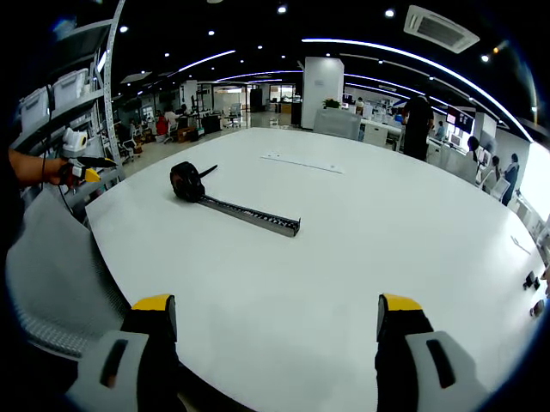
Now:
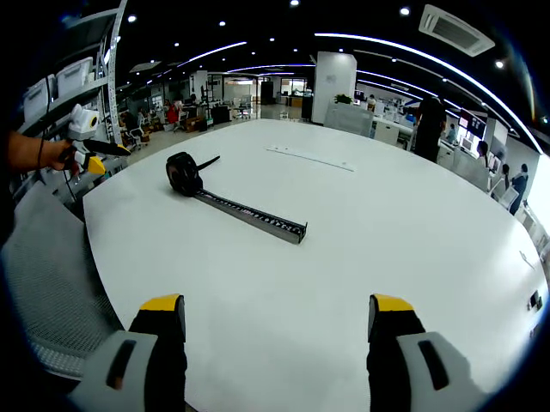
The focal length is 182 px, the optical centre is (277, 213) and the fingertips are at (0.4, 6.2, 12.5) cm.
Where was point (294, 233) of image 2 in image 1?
[290, 228]
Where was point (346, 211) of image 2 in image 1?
[336, 208]
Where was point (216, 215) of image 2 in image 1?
[218, 218]
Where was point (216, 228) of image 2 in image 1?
[220, 228]
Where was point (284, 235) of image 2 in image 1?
[280, 230]
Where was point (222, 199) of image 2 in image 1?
[224, 203]
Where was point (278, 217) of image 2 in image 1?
[275, 215]
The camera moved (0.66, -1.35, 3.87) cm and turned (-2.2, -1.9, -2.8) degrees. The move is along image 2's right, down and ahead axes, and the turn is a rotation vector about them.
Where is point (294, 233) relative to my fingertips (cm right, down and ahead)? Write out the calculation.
In image 1: (290, 228)
Lens distortion: small
Without the rotation = (290, 228) rotated by (2.2, 1.9, 2.8) degrees = (295, 222)
Parallax in y = 222 - 233 = -11 px
Pixels from centre = 222 - 213 = 9 px
Depth = (focal length * move down - pixels from centre * move ahead) / parallax = (182 * (-1.35) - 9 * 3.87) / (-11) = (-245.7 - 34.83) / (-11) = -280.53 / (-11) = 25.5 cm
Right of the camera = (x - centre x) * depth / focal length = (294 - 277) * 25.5 / 182 = 2.4 cm
Down from the camera = (y - centre y) * depth / focal length = (233 - 213) * 25.5 / 182 = 2.8 cm
From the fingertips = (right, down, depth) - fingertips = (2.4, 2.8, 25.5) - (0.4, 6.2, 12.5) = (2.0, -3.4, 13.0) cm
Would the fingertips close on that exact spot? no
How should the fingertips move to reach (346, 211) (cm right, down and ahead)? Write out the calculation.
In image 1: (336, 208)
Lens distortion: small
Without the rotation = (336, 208) rotated by (2.2, 1.9, 2.8) degrees = (343, 204)
Parallax in y = 204 - 211 = -7 px, too small to triangulate
Estimated depth ~ 32.4 cm
Right of the camera ~ 13.0 cm
Down from the camera ~ -0.3 cm
From the fingertips = (right, down, depth) - fingertips = (13.0, -0.3, 32.4) - (0.4, 6.2, 12.5) = (12.6, -6.5, 19.9) cm
Would the fingertips close on that exact spot? no
